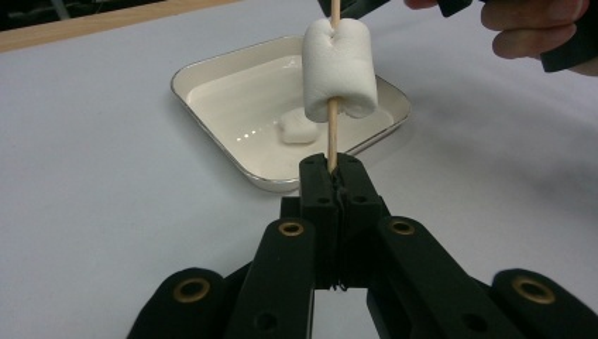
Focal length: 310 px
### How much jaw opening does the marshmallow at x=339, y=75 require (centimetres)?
Best guess: 2.7 centimetres.

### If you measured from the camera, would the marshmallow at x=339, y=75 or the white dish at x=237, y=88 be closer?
Looks like the marshmallow.

